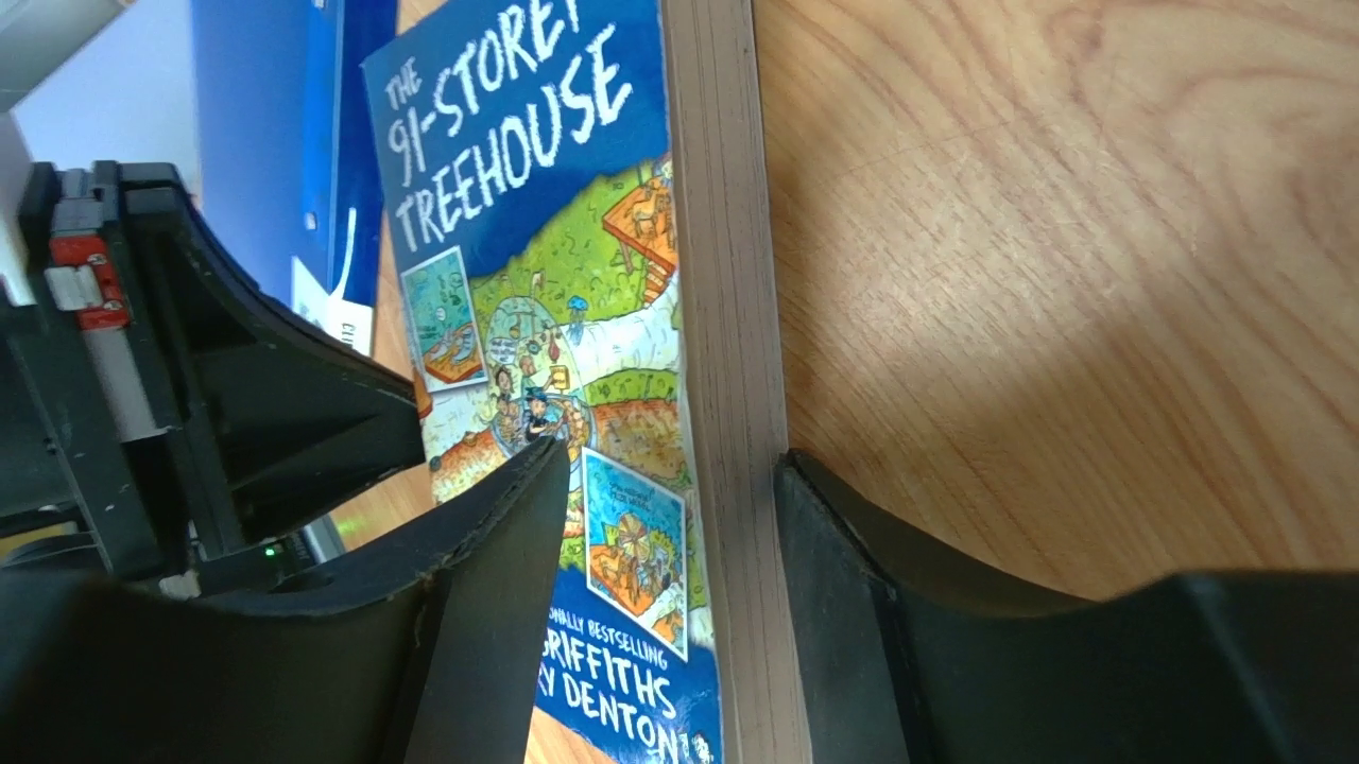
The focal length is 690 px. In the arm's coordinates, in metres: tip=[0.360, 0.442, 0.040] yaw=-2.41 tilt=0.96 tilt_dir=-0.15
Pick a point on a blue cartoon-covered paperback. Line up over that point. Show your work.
Blue cartoon-covered paperback: pixel (516, 88)
Spot straight below the gripper: (667, 458)
Offset right in the picture: about -0.040 m
Offset up in the picture: about 0.081 m
Picture right, in the arm's axes = (cos(yaw), sin(yaw)) = (cos(-2.41), sin(-2.41)) = (-0.744, -0.668)
Picture up, in the arm's axes = (-sin(yaw), cos(yaw)) = (0.668, -0.744)
Move = offset right * picture right + offset up * picture up = -0.040 * (-0.744, -0.668) + 0.081 * (0.668, -0.744) = (0.084, -0.034) m
New position = tip + move = (0.360, 0.442) + (0.084, -0.034) = (0.444, 0.408) m
Length of the move = sqrt(0.084^2 + (-0.034)^2) = 0.091 m
Lined up before moving (within 0.02 m)? 0.091 >= 0.02, so no
